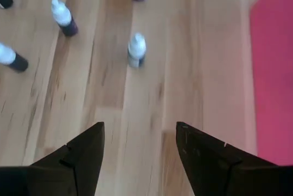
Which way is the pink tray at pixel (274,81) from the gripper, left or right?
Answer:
right
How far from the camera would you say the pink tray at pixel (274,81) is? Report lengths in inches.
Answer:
approx. 7.7 inches
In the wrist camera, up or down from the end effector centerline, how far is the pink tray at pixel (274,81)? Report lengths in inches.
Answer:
up 0.2 inches
